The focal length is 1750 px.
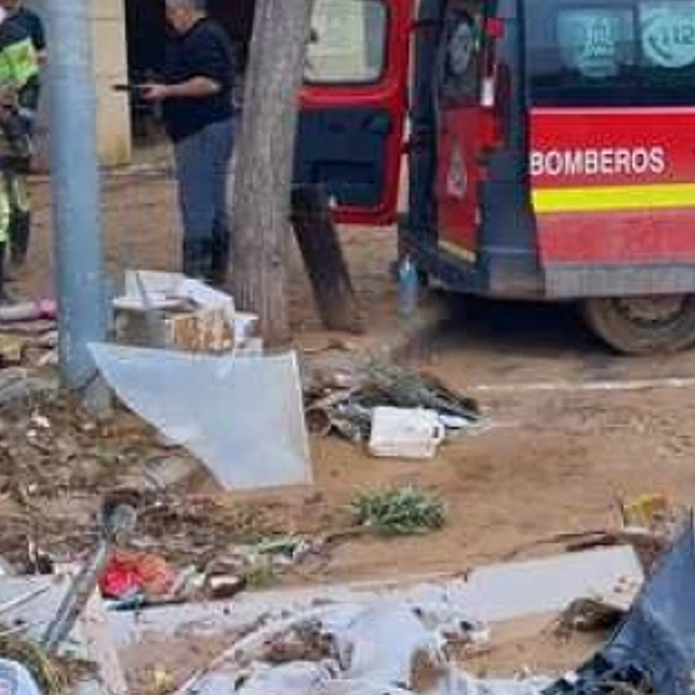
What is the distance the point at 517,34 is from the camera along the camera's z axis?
7.94m

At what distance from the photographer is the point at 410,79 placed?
9.18 meters

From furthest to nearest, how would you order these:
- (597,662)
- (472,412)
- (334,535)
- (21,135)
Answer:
(21,135) → (472,412) → (334,535) → (597,662)

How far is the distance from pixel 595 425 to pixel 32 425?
2.31 m

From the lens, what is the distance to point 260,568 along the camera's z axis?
557 cm

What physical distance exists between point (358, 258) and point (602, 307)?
2.90 metres

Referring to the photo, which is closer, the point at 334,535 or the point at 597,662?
the point at 597,662

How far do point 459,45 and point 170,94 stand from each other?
5.13 ft

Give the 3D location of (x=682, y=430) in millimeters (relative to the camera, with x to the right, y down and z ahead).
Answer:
(1375, 338, 7175)

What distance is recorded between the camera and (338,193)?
9.23 meters

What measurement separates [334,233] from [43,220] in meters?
4.11

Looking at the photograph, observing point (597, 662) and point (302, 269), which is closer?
point (597, 662)

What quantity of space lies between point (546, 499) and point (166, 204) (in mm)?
7672

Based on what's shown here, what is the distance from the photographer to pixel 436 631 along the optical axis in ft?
16.1

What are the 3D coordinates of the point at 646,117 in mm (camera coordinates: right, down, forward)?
(1394, -1069, 8031)

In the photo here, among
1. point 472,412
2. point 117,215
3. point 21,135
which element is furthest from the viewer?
point 117,215

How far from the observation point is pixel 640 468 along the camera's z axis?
6675mm

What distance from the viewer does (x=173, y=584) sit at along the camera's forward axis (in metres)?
5.42

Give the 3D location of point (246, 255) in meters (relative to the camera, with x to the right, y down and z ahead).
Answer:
(-0.47, -0.43, 8.16)

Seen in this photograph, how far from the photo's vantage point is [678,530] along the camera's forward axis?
18.1ft

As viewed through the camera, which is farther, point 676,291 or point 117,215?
point 117,215

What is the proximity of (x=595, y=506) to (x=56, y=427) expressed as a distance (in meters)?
2.07

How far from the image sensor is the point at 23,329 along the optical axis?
27.1 ft
